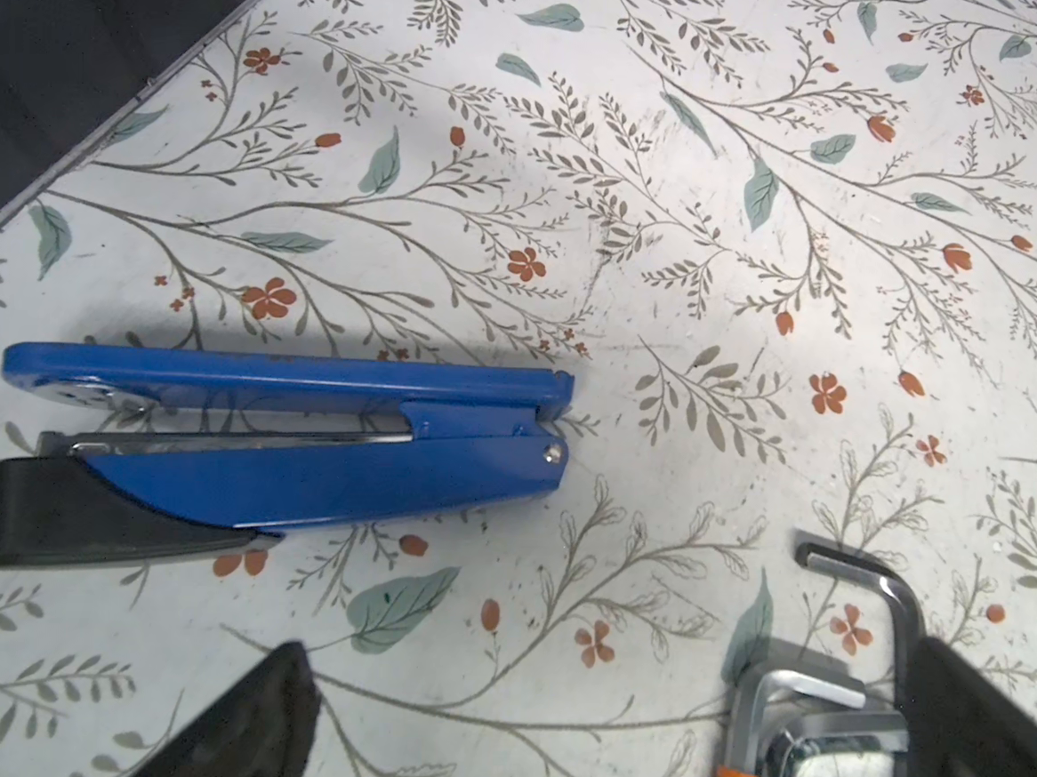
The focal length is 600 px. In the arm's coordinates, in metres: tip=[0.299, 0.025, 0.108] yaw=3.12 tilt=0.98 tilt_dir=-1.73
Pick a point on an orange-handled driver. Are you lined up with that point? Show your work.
Orange-handled driver: at (769, 677)
Going straight down, the gripper lands at: (541, 680)
Offset right in the image: about 0.069 m
Offset up in the image: about -0.001 m
Image right, in the arm's axes = (cos(yaw), sin(yaw)) = (cos(3.12), sin(3.12)) = (-1.000, 0.022)
Image up, in the arm's axes = (-sin(yaw), cos(yaw)) = (-0.022, -1.000)
Move = offset right * image right + offset up * image up = 0.069 * (-1.000, 0.022) + (-0.001) * (-0.022, -1.000) = (-0.069, 0.003) m
Target = tip + move = (0.299, 0.025) + (-0.069, 0.003) = (0.230, 0.028) m
Length of the move = sqrt((-0.069)^2 + 0.003^2) = 0.069 m
Lined up (within 0.02 m)? 0.069 >= 0.02, so no
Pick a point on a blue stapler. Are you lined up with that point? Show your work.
Blue stapler: at (117, 496)
Going straight down, the gripper lands at: (541, 680)
Offset right in the image: about -0.112 m
Offset up in the image: about 0.039 m
Image right, in the arm's axes = (cos(yaw), sin(yaw)) = (cos(3.12), sin(3.12)) = (-1.000, 0.022)
Image up, in the arm's axes = (-sin(yaw), cos(yaw)) = (-0.022, -1.000)
Move = offset right * image right + offset up * image up = -0.112 * (-1.000, 0.022) + 0.039 * (-0.022, -1.000) = (0.111, -0.041) m
Target = tip + move = (0.299, 0.025) + (0.111, -0.041) = (0.410, -0.016) m
Length of the move = sqrt(0.111^2 + (-0.041)^2) = 0.118 m
Lined up (within 0.02 m)? 0.118 >= 0.02, so no
